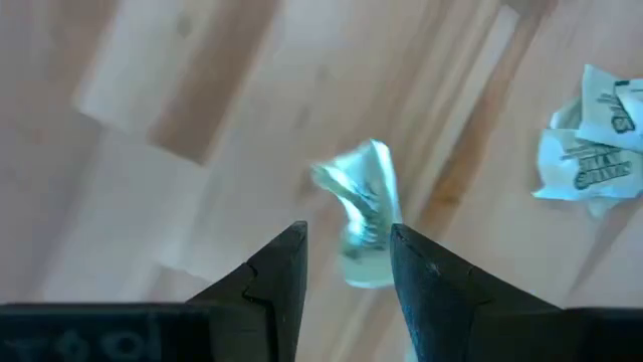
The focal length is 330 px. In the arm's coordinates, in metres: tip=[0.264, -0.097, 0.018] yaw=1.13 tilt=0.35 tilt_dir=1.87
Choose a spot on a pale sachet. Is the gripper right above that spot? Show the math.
Pale sachet: at (608, 127)
Where the gripper would land: (333, 225)
Gap right in the picture ≈ 0.134 m
Gap up in the picture ≈ 0.040 m
Picture right, in the arm's axes = (cos(yaw), sin(yaw)) = (cos(1.13), sin(1.13)) = (0.427, 0.904)
Picture up, in the arm's axes = (-sin(yaw), cos(yaw)) = (-0.904, 0.427)
Move = gap right × picture right + gap up × picture up = 0.134 × (0.427, 0.904) + 0.040 × (-0.904, 0.427) = (0.021, 0.138) m
Goal = tip + move = (0.264, -0.097) + (0.021, 0.138) = (0.285, 0.041) m
Distance to move = √(0.021² + 0.138²) = 0.140 m
Lined up (within 0.02 m)? 0.140 ≥ 0.02, so no
